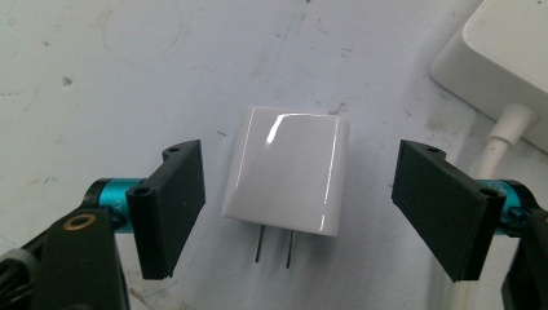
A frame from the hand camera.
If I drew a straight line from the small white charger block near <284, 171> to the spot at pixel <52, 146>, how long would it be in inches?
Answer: 5 in
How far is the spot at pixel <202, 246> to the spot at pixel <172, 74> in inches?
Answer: 4 in
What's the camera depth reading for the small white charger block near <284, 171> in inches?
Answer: 4 in
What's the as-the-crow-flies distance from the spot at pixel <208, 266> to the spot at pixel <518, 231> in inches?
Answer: 5 in
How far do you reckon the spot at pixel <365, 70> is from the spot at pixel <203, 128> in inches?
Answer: 4 in
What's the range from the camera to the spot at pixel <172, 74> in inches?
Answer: 6 in
